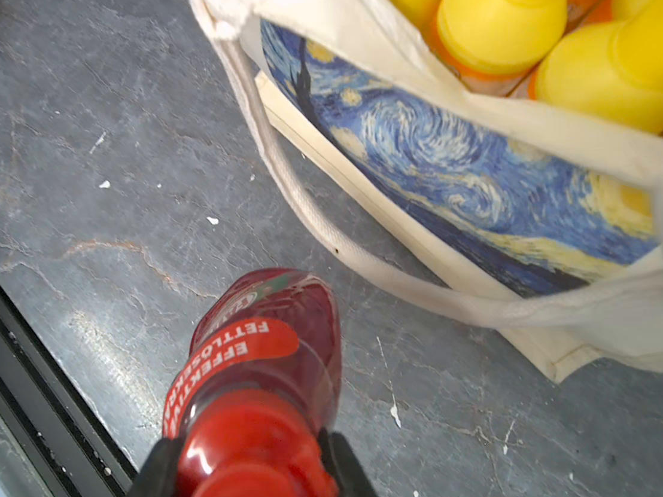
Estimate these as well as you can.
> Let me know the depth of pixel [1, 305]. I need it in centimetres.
33.2cm
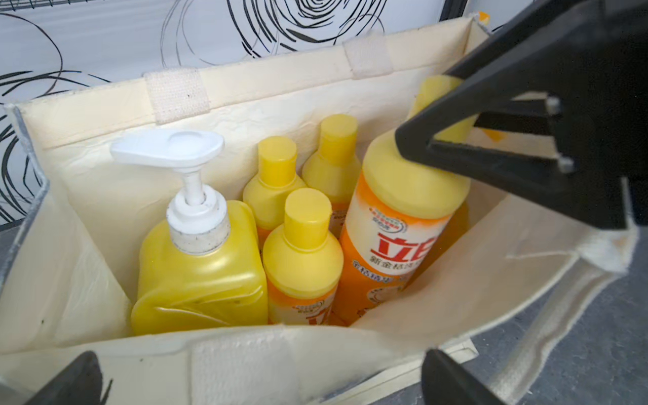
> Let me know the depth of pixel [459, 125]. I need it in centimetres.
16.1cm
